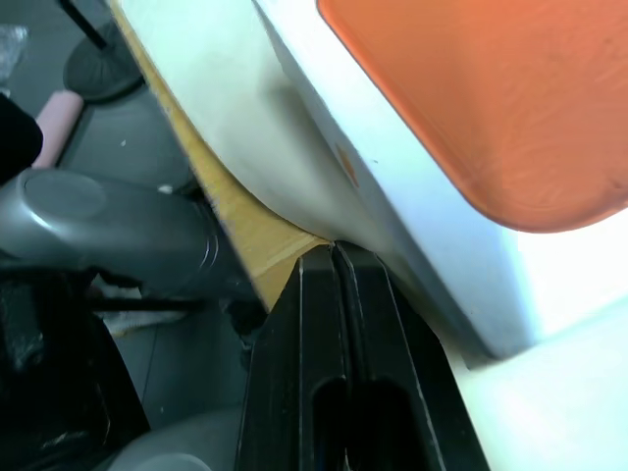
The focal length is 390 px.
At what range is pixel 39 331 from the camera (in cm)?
25.4

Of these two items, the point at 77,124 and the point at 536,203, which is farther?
the point at 77,124

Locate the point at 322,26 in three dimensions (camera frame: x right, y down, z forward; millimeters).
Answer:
(3, -41, 76)

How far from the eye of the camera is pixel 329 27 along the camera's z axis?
76 mm

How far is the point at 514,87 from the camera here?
0.070 m

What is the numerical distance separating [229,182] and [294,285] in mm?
59

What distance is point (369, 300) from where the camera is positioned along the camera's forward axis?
0.210 ft

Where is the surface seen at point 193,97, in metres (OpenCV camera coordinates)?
(-0.039, -0.046, 0.130)

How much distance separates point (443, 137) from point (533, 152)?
1.5cm

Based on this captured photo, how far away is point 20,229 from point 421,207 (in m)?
0.323

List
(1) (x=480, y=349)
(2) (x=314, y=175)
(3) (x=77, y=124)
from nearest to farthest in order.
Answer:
1. (1) (x=480, y=349)
2. (2) (x=314, y=175)
3. (3) (x=77, y=124)

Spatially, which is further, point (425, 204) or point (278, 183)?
point (278, 183)

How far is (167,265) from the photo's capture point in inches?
14.52

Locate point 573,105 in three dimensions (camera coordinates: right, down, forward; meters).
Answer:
(0.046, -0.022, 0.067)

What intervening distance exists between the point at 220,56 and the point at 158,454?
0.666 feet

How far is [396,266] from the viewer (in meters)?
0.071

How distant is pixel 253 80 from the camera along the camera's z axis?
0.384ft

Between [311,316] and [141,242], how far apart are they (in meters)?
0.319

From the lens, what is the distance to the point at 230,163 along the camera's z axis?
119 mm

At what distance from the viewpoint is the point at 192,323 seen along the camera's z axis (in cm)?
86.0

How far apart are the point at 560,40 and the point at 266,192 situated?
0.074 meters

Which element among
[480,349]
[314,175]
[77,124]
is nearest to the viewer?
[480,349]

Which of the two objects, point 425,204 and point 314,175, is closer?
point 425,204
